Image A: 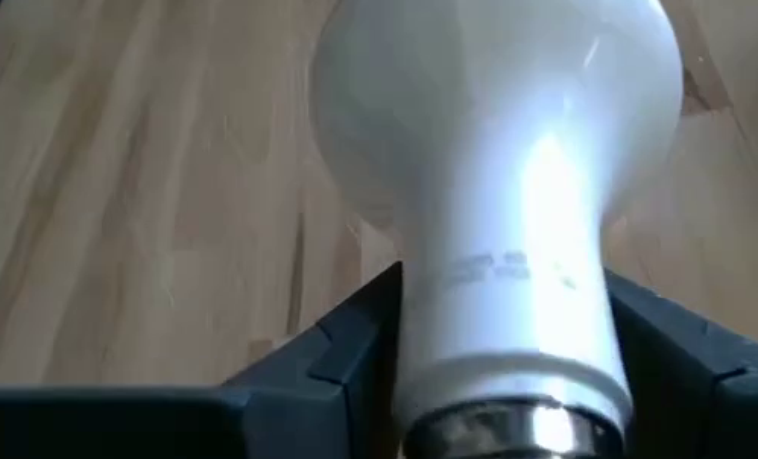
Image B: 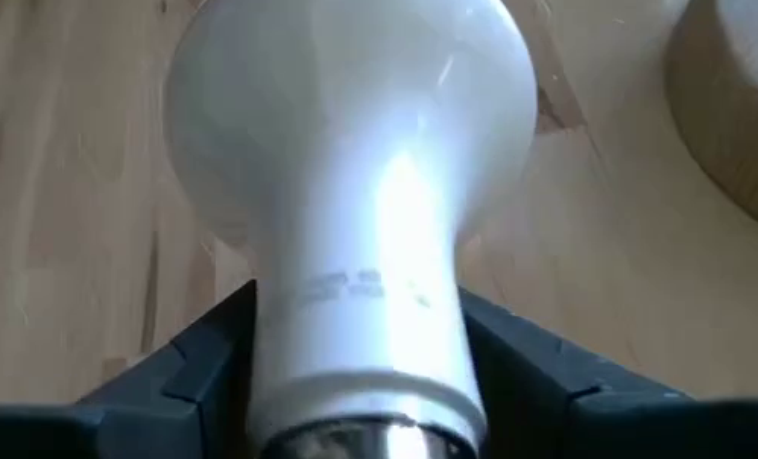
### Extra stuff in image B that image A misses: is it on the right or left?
right

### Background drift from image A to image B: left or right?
left

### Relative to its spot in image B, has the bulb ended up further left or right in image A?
right

